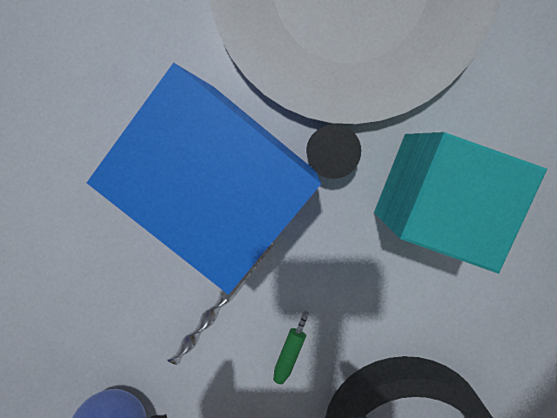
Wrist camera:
* **depth of the plug at (290, 351):** 0.244 m
* **the block at (204, 178) to the cap at (333, 151) straight line:** 0.070 m
* **the cap at (333, 151) camera depth:** 0.205 m
